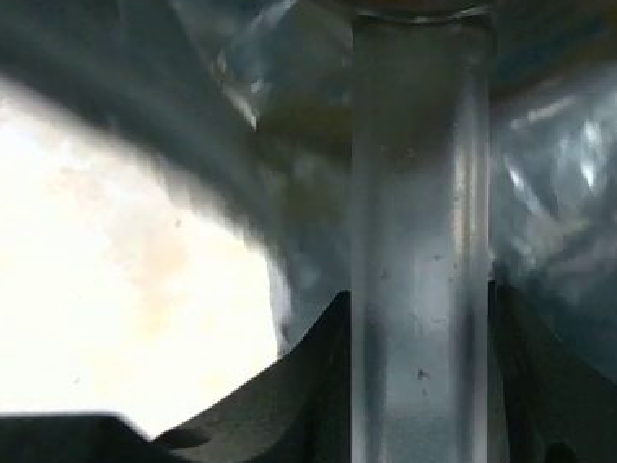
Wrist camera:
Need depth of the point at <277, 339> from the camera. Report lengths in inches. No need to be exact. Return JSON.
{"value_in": 13}
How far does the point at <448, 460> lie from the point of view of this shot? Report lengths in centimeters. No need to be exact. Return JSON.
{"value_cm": 12}
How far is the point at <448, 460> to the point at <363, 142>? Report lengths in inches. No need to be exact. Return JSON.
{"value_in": 2}
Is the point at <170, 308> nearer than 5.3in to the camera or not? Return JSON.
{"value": false}
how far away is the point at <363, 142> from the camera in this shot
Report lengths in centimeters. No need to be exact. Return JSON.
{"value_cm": 12}
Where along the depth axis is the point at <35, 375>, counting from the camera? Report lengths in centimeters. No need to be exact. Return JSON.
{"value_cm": 31}
